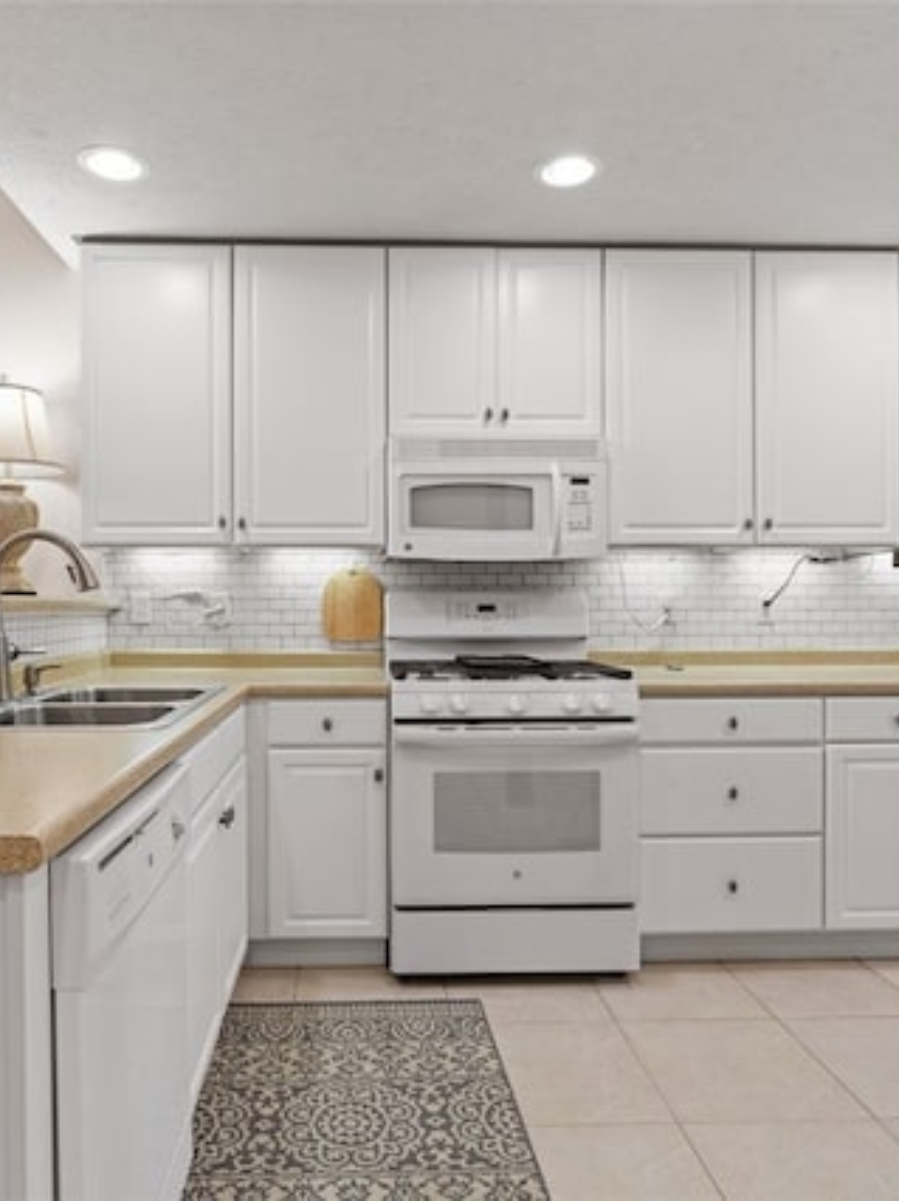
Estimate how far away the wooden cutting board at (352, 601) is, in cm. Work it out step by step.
Edge pixels: (353, 566), (353, 645)
True size ≈ 28.8 cm
Size in the image = 645 - 566 = 79 px
Focal length ≈ 890 px
Distance = focal length · true size / size in the image = 890 · 28.8 / 79 = 324.5 cm
